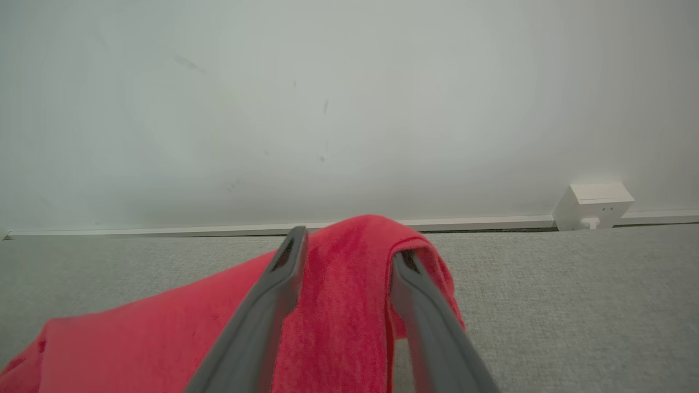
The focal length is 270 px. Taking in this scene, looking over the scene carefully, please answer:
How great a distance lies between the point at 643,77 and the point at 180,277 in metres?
0.507

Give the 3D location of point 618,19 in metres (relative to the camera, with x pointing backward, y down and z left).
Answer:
(-0.233, -0.185, -0.250)

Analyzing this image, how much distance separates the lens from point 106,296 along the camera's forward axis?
0.256m

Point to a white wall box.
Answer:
(596, 205)

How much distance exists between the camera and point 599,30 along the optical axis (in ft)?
0.793

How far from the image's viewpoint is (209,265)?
9.67 inches

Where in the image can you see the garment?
(338, 294)

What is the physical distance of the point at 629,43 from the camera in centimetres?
24.5

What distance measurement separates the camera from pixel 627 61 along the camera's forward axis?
25.6 centimetres

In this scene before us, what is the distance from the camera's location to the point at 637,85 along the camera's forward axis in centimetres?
27.0

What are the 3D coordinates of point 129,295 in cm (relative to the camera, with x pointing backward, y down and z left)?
(-24.9, 7.4, 20.9)

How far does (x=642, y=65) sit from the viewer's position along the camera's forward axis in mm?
256

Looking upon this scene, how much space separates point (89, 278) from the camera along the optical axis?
0.924 feet
